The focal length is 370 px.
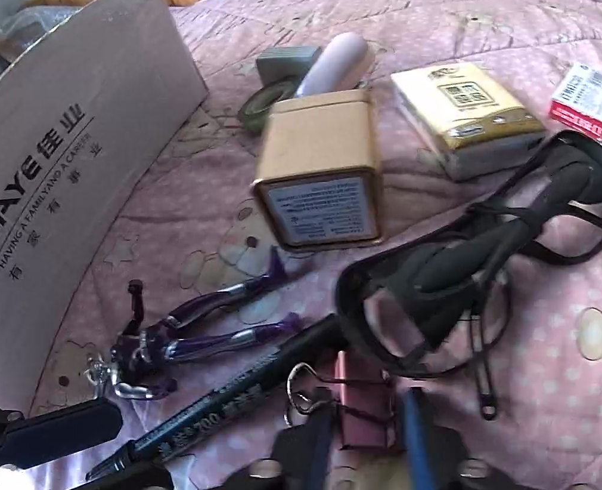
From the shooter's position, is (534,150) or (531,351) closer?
(531,351)

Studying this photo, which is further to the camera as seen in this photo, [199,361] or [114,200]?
[114,200]

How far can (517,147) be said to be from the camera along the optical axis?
14.6 centimetres

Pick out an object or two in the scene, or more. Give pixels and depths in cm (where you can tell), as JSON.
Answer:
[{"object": "glasses", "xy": [465, 279]}, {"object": "clip", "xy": [363, 416], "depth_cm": 10.9}]

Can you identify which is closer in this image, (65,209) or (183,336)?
(183,336)

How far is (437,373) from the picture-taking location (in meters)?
0.115

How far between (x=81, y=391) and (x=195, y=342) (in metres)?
0.081

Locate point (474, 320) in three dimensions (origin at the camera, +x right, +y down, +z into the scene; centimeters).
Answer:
(6.2, 2.6, 12.0)

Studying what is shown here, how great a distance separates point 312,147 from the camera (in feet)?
0.436

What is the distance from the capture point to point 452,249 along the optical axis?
116 mm

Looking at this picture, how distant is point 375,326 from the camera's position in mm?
133

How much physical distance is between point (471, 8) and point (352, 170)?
1.002 feet

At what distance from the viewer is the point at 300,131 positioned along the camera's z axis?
5.53 inches

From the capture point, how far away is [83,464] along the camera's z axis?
0.439 feet

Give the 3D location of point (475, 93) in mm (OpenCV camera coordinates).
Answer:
(84, -81, 161)

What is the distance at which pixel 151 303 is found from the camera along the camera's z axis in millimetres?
172

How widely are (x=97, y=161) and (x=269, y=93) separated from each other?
0.118 m

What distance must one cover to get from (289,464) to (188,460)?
0.069m
